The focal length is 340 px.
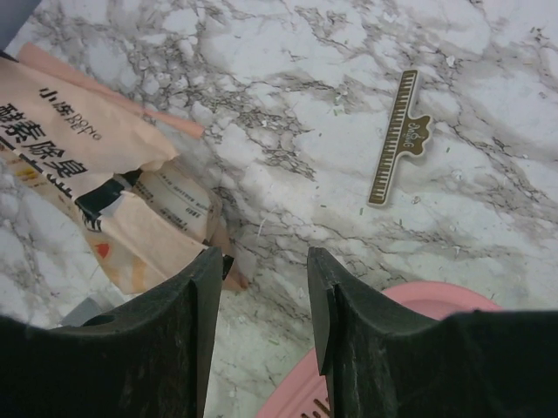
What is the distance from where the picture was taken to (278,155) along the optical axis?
37.9 cm

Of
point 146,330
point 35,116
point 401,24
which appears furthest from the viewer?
point 401,24

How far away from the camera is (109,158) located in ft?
0.901

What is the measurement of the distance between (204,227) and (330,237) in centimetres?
12.8

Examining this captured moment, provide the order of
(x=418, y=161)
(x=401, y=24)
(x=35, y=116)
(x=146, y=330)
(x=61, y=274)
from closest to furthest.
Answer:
(x=146, y=330) → (x=35, y=116) → (x=418, y=161) → (x=401, y=24) → (x=61, y=274)

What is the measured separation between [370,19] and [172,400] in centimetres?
42.0

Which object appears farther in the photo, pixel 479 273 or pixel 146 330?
pixel 479 273

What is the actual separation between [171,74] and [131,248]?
297mm

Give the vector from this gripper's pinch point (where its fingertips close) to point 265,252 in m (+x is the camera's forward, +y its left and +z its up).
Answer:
(0.212, 0.009, -0.026)

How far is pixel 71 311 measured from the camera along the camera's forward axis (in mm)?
412

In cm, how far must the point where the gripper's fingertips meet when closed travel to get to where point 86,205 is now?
15.5

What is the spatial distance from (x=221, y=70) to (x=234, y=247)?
22.1 centimetres

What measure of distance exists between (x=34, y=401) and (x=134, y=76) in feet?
1.631

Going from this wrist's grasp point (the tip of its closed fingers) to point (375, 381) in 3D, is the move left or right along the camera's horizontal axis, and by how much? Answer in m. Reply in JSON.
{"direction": "right", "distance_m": 0.023}

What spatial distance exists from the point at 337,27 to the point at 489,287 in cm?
31.7

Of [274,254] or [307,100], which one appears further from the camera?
[307,100]

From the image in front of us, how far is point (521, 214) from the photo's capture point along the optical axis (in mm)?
305

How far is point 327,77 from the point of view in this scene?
1.254 feet

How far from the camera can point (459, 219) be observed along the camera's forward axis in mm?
318

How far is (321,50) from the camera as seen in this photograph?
0.391m

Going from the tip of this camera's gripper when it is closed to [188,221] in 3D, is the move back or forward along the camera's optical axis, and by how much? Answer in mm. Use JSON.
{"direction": "forward", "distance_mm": 142}

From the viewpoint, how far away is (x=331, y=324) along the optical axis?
0.274 feet

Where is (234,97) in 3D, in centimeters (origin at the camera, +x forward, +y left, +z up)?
(40.9, 5.6, 13.6)

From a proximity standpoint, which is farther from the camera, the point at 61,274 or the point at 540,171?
the point at 61,274

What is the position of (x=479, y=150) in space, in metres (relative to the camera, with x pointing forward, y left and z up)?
(0.325, -0.190, 0.058)

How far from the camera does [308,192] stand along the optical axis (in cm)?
36.1

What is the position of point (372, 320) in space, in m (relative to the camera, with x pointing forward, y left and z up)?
(0.070, -0.019, -0.023)
